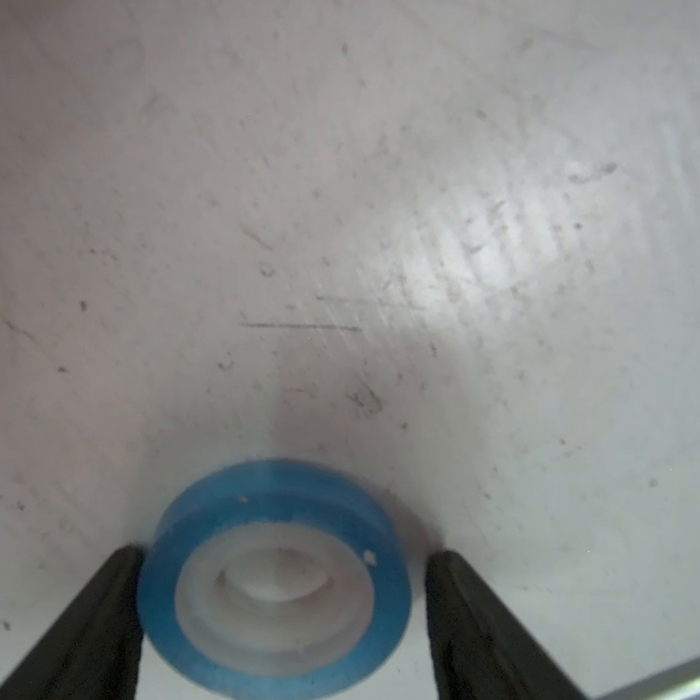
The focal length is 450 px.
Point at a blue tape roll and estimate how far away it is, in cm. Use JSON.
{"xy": [286, 491], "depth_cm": 8.3}
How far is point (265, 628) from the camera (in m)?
0.097
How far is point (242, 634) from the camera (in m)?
0.096
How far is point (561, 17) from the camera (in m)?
0.064
